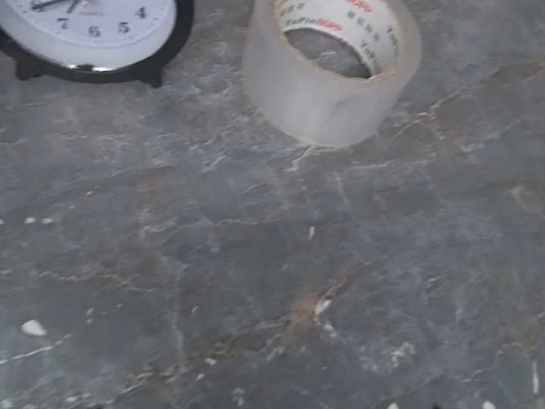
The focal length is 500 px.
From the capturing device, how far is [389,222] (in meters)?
0.275

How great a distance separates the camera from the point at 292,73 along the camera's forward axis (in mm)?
252

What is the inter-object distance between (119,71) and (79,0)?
1.62 inches

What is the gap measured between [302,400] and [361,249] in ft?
0.250

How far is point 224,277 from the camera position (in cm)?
24.1

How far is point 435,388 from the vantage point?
9.52 inches

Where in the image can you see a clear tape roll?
(329, 57)

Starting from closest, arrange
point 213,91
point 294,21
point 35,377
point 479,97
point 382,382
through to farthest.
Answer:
point 35,377 → point 382,382 → point 213,91 → point 294,21 → point 479,97

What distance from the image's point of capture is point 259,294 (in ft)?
0.790

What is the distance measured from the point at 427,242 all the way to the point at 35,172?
0.204 metres

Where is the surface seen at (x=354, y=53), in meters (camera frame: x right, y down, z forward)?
(0.054, -0.094, 0.324)

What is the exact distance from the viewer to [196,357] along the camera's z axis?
0.223 meters

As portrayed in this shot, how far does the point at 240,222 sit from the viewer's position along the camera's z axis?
0.254 m

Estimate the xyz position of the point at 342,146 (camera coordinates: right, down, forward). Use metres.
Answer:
(0.040, -0.032, 0.287)

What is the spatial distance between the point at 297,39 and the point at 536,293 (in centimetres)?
19.8

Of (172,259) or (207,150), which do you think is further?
(207,150)

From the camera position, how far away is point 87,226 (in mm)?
235

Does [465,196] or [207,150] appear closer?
[207,150]
